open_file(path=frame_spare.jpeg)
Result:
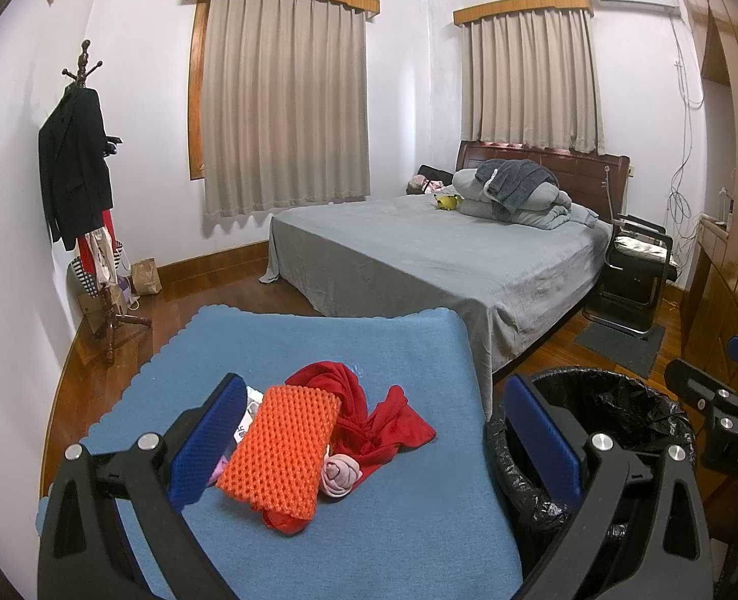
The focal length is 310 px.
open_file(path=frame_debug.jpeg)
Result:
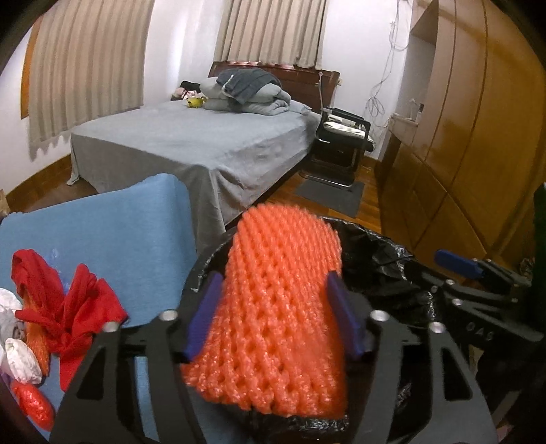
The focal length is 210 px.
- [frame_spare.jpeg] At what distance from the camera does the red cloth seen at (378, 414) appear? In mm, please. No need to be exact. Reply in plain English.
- Maybe 369 millimeters.
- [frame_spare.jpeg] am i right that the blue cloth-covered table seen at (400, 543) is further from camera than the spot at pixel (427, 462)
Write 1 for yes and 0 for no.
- 0
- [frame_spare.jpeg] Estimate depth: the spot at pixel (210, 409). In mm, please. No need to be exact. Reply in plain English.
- Depth: 90 millimeters.
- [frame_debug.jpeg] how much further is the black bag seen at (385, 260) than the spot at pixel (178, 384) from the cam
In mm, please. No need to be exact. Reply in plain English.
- Approximately 259 millimeters.
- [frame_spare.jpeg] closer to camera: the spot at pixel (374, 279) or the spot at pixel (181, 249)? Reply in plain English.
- Looks like the spot at pixel (374, 279).
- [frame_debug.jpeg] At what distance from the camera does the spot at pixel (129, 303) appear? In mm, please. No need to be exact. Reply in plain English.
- It's roughly 187 millimeters from the lens.
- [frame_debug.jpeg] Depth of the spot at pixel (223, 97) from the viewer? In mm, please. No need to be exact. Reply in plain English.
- About 1510 millimeters.
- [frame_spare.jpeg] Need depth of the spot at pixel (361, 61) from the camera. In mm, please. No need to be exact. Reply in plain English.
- 2356 millimeters, roughly.
